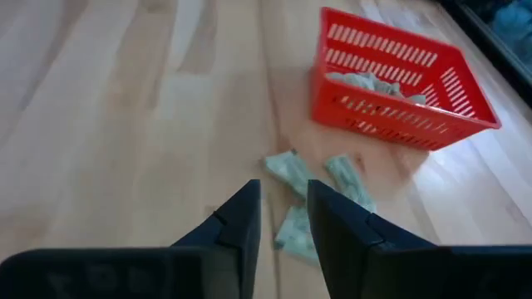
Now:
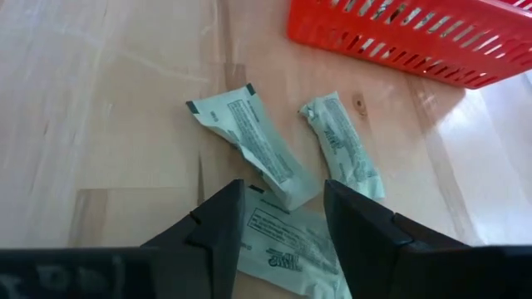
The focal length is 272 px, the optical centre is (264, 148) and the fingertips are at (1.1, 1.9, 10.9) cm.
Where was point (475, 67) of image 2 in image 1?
[429, 138]
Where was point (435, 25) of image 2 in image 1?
[400, 115]
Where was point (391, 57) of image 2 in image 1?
[377, 131]
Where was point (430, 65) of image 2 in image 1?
[402, 136]
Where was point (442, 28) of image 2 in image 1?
[404, 117]
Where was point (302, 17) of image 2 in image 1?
[321, 109]
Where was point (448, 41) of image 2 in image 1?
[409, 124]
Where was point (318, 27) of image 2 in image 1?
[331, 115]
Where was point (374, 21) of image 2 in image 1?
[364, 113]
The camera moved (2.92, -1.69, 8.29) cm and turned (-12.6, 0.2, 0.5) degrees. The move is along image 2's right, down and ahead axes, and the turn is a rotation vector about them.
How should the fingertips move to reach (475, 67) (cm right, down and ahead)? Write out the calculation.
In image 1: (429, 138)
Lens distortion: small
Without the rotation = (429, 138) rotated by (12.6, -0.2, -0.5) degrees = (433, 75)
Parallax in x = 433 - 475 = -42 px
Pixels from centre = 433 - 264 = 169 px
Depth = (focal length × move right - pixels from centre × move ahead) / parallax = (272 × 2.92 - 169 × 8.29) / (-42) = (794.24 - 1401.01) / (-42) = -606.77 / (-42) = 14.4 cm
Right of the camera ≈ 11.4 cm
Down from the camera ≈ -4.3 cm
From the fingertips = (right, down, depth) - fingertips = (11.4, -4.3, 14.4) - (1.1, 1.9, 10.9) = (10.3, -6.2, 3.5) cm
If I closed now, would that point be between the fingertips? no
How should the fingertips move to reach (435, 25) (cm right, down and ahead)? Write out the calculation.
In image 1: (400, 115)
Lens distortion: small
Without the rotation = (400, 115) rotated by (12.6, -0.2, -0.5) degrees = (405, 50)
Parallax in x = 405 - 435 = -30 px
Pixels from centre = 405 - 264 = 141 px
Depth = (focal length × move right - pixels from centre × move ahead) / parallax = (272 × 2.92 - 141 × 8.29) / (-30) = (794.24 - 1168.89) / (-30) = -374.65 / (-30) = 12.5 cm
Right of the camera = (x - centre x) × depth / focal length = (435 - 264) × 12.5 / 272 = 7.9 cm
Down from the camera = (y - centre y) × depth / focal length = (25 - 148) × 12.5 / 272 = -5.7 cm
From the fingertips = (right, down, depth) - fingertips = (7.9, -5.7, 12.5) - (1.1, 1.9, 10.9) = (6.8, -7.6, 1.6) cm
If I closed now, would that point be between the fingertips? no
